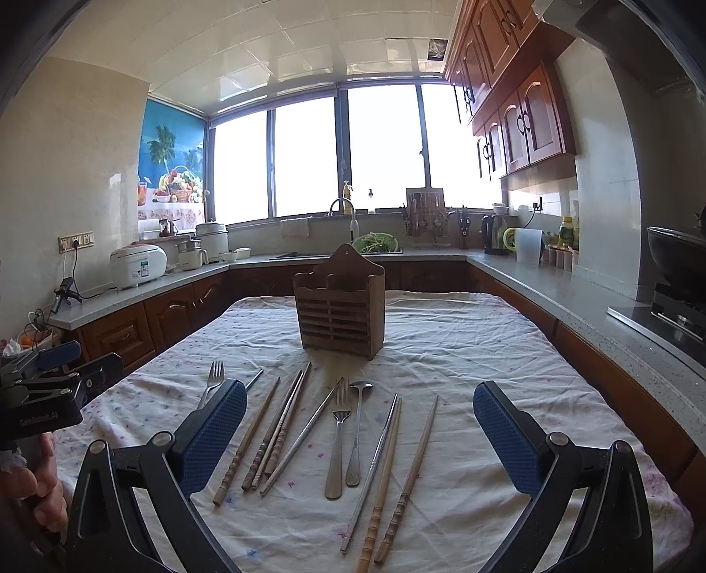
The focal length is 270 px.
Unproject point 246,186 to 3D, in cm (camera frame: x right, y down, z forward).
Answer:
(-102.7, -107.2, 218.8)

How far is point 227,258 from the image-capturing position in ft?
5.661

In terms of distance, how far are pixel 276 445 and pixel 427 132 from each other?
2.322 metres

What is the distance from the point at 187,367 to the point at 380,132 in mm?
2199

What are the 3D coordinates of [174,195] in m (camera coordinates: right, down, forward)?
(-1.526, -0.893, 1.745)

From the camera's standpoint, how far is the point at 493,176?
1456 mm

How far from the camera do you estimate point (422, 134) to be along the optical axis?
1.863 metres

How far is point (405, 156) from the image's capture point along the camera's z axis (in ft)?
6.381

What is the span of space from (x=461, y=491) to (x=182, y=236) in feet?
7.214

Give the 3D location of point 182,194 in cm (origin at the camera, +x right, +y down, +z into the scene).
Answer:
(-151.5, -93.2, 183.8)

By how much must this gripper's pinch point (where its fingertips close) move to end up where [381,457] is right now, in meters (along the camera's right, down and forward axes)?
(0.022, 0.118, 0.110)

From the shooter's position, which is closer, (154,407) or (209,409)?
(209,409)

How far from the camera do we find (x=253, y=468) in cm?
21.8

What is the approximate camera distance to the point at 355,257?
483 millimetres

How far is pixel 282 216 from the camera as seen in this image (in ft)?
7.270

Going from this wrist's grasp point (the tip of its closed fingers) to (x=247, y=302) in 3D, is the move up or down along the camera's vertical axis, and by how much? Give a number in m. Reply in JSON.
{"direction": "up", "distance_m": 0.037}

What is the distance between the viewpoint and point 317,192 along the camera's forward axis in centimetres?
213.7

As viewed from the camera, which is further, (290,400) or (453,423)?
(290,400)

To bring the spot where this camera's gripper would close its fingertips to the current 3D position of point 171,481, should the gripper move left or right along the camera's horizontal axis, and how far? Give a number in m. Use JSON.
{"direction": "left", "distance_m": 0.048}

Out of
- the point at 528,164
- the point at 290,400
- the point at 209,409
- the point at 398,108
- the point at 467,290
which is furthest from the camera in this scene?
the point at 398,108

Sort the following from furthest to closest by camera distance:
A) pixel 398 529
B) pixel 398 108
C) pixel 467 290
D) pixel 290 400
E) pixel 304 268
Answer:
1. pixel 398 108
2. pixel 304 268
3. pixel 467 290
4. pixel 290 400
5. pixel 398 529

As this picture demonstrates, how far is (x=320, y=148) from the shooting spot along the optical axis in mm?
2033

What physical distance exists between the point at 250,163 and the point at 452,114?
1830 millimetres

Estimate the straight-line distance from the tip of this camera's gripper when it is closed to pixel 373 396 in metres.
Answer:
0.232

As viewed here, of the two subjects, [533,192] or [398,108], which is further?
[398,108]

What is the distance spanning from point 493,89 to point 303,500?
5.262ft

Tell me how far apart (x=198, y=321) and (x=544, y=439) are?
1.558 m
